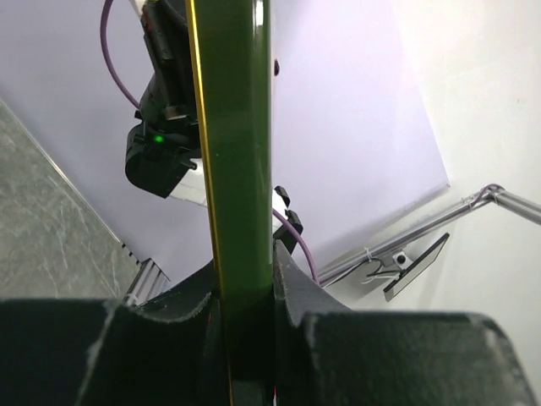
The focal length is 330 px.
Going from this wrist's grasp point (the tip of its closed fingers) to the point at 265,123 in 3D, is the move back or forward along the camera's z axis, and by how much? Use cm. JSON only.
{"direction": "back", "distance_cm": 7.6}

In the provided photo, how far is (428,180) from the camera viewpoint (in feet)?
3.137

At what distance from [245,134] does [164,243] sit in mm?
906

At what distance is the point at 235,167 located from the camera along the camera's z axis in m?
0.076

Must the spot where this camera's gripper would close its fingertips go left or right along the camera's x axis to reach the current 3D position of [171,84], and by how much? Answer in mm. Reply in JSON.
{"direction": "left", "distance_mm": 76}

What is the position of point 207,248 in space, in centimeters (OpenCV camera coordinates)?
(-17.5, 12.2, 93.7)

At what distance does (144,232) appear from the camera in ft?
2.979

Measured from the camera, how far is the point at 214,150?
0.074m

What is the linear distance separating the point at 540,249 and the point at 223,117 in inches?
53.78

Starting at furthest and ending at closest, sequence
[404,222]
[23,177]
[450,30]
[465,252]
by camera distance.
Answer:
[465,252] > [404,222] > [450,30] > [23,177]

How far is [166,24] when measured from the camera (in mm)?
265

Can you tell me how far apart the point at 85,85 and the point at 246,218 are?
852 mm

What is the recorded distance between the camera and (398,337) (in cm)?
3.2

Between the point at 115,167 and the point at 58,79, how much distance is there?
0.765 feet

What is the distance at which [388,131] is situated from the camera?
2.923 feet

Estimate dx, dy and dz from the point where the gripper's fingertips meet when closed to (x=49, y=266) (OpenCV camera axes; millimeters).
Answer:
(-403, 97, 460)

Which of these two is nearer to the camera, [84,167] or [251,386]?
[251,386]

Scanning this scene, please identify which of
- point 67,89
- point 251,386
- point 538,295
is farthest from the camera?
point 538,295

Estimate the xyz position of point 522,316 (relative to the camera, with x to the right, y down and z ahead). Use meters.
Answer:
(0.919, 0.405, 1.187)

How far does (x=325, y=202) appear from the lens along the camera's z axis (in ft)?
3.115

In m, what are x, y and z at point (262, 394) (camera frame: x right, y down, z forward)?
(-0.002, 0.057, 0.099)

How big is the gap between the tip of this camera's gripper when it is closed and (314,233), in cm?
85.0

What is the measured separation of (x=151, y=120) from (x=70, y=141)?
588 mm

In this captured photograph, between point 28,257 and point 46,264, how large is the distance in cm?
3.6

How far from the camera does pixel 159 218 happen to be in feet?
2.938

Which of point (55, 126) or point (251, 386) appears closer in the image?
point (251, 386)

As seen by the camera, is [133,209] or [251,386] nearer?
[251,386]
